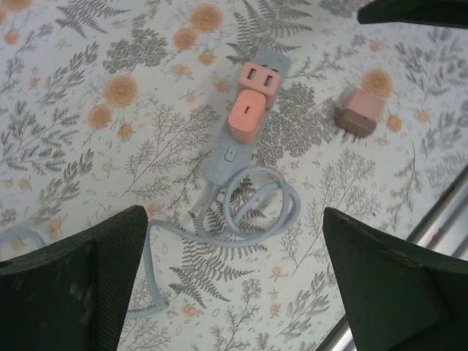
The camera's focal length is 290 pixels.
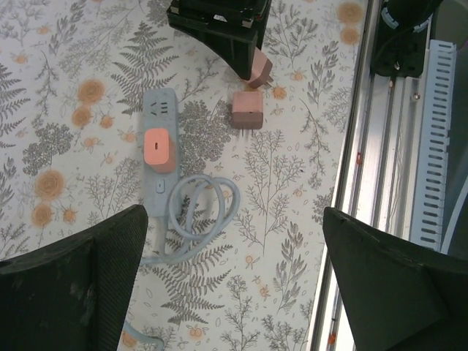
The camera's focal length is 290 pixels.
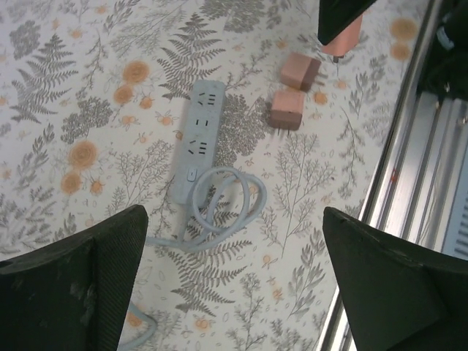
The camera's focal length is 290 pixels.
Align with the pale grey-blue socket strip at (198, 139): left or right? left
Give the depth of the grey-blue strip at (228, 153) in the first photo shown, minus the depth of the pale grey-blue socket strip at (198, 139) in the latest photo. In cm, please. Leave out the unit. -5.1
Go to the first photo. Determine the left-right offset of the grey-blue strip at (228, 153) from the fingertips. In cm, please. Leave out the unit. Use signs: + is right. -0.6
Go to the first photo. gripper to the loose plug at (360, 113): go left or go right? right
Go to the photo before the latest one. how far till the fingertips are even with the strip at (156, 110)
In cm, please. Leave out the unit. 23.1
